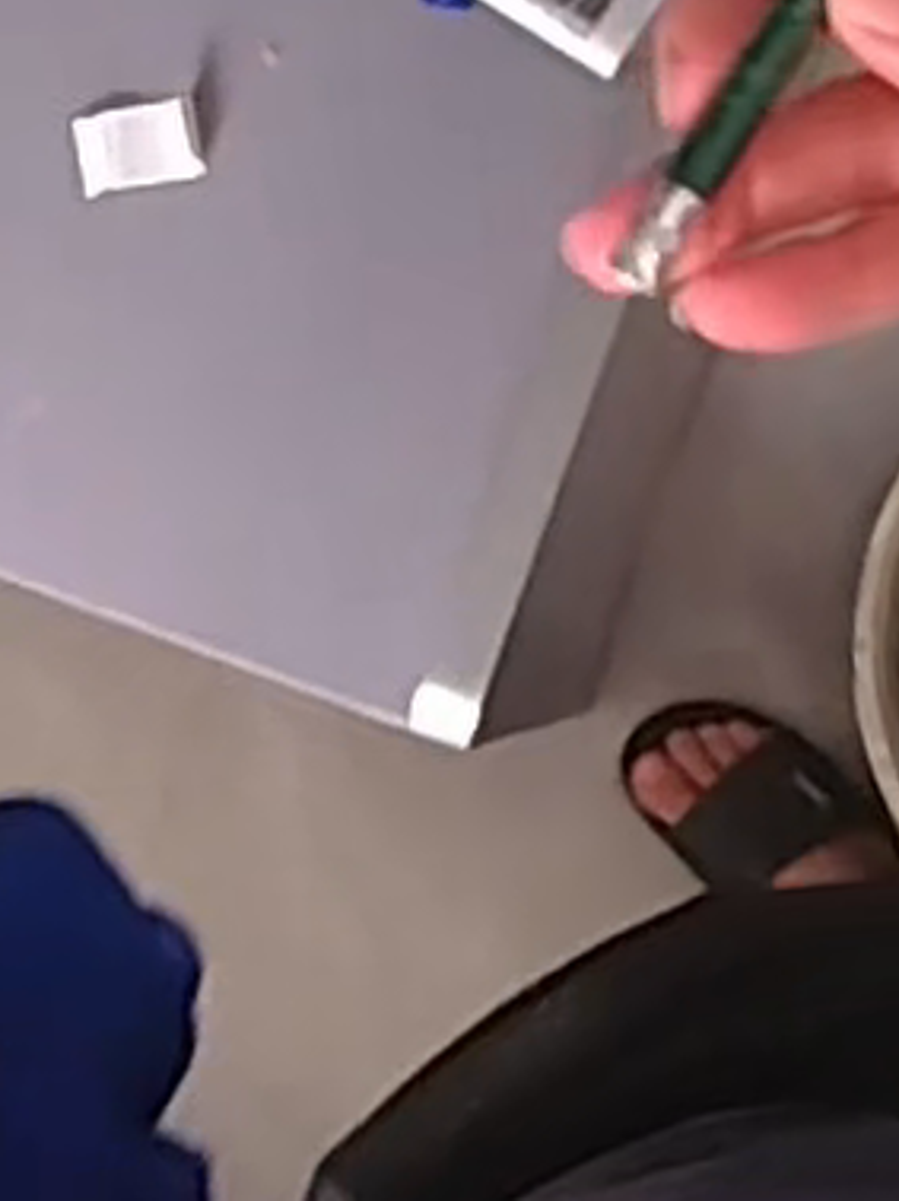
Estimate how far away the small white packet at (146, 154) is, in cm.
65.4
